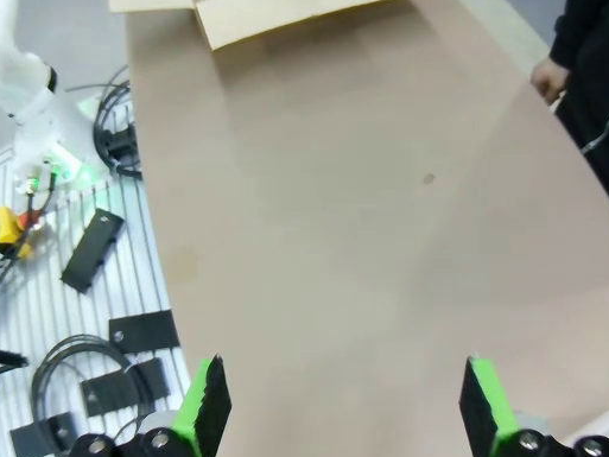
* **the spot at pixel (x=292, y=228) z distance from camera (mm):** 524
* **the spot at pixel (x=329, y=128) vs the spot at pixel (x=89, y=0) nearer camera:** spot at pixel (x=329, y=128)
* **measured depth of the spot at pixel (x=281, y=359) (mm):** 462
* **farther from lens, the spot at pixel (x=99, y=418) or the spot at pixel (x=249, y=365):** spot at pixel (x=99, y=418)
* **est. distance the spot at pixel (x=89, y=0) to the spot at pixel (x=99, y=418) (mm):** 2725
